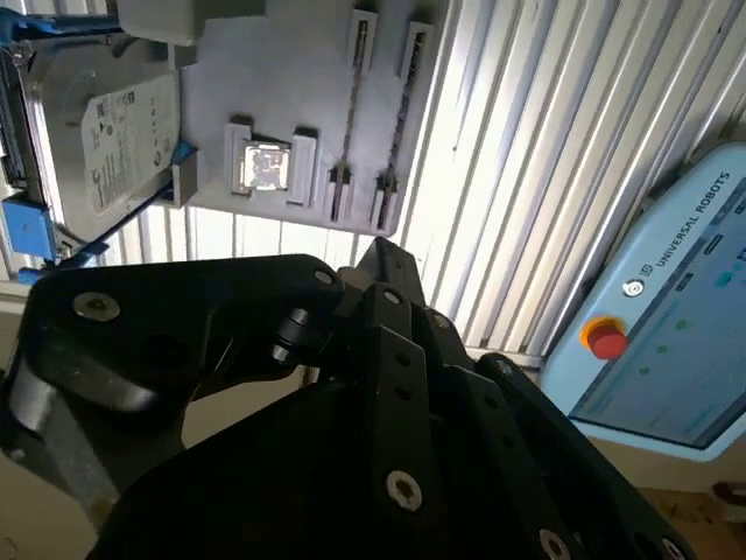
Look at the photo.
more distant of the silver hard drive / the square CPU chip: The square CPU chip
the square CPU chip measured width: 3.4 centimeters
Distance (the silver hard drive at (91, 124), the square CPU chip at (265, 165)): 13.0 centimeters
